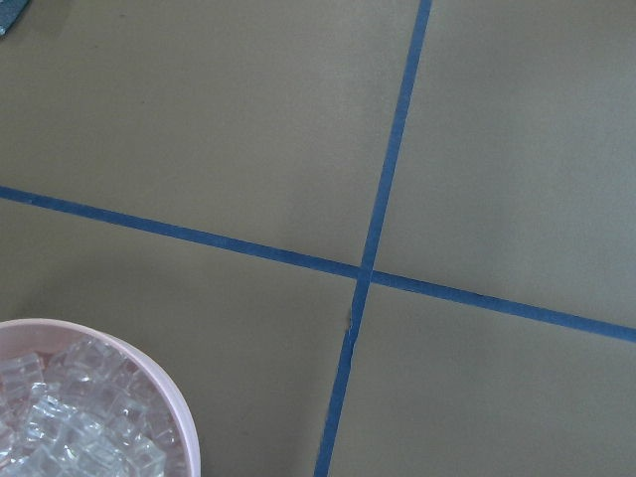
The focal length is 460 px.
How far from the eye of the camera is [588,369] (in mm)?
348

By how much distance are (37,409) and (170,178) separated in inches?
7.65

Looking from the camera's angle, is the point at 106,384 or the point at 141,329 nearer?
the point at 106,384

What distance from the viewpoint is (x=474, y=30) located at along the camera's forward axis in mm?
394

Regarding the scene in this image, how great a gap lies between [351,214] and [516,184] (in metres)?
0.136

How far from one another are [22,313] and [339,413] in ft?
0.885

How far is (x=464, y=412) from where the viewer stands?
0.347 metres

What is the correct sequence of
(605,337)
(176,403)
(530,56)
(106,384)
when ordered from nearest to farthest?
(176,403) < (106,384) < (605,337) < (530,56)

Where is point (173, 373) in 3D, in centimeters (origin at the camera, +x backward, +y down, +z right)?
(-36.2, 10.7, -11.5)

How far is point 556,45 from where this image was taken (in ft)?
1.275

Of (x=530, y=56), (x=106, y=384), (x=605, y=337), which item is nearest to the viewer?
(x=106, y=384)

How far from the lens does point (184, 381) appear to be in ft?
1.182

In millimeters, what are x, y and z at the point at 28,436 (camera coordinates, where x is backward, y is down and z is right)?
(-305, 133, -194)

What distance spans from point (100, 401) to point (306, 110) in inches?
10.60

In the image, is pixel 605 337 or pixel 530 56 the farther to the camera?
pixel 530 56

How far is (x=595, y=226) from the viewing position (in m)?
0.364

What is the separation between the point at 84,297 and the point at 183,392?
112 mm

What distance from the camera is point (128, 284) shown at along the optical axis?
0.375 m

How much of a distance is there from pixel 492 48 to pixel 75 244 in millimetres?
389

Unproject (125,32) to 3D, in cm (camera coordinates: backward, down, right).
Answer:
(-41.1, -18.3, -17.3)

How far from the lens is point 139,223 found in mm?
382

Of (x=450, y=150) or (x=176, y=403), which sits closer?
(x=176, y=403)

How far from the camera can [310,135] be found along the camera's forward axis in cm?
38.7
